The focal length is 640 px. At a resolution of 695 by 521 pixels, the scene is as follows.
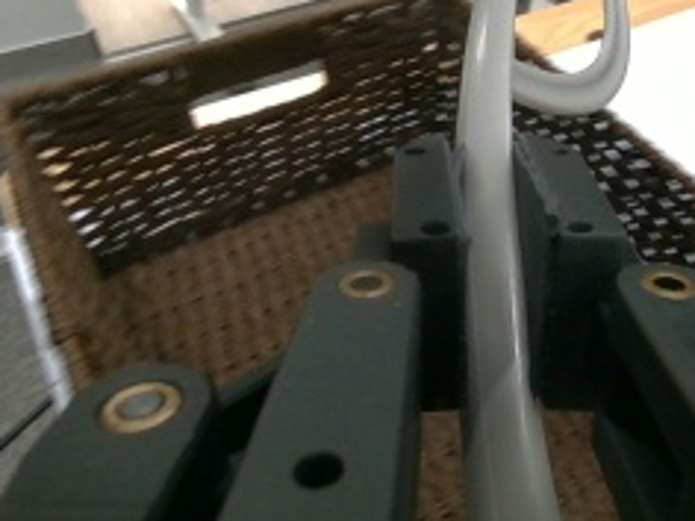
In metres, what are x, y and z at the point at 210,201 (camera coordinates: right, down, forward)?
(-0.082, -0.037, 0.411)

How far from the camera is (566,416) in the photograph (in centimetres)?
32.1

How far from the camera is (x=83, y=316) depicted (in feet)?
0.874

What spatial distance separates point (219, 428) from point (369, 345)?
17mm

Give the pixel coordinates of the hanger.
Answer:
[490,281]

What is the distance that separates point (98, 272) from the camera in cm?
37.1

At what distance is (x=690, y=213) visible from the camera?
0.275m

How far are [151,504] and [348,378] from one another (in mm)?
20

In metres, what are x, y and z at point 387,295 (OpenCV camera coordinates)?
(0.005, 0.004, 0.077)

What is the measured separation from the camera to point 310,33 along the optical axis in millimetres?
370

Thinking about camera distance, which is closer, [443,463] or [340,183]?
[443,463]

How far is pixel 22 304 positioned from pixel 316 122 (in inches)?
39.65

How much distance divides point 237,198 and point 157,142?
0.067 meters

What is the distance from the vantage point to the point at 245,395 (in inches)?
3.12

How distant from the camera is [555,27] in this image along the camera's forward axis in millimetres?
632

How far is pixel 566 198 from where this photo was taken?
0.089 m

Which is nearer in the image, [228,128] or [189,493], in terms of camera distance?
[189,493]

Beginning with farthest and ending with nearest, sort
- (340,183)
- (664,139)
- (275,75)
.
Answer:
(664,139)
(340,183)
(275,75)
